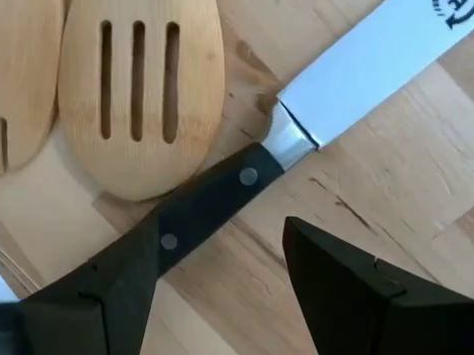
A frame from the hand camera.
* **tool tip to the wooden utensil at x=142, y=76:** 68 mm
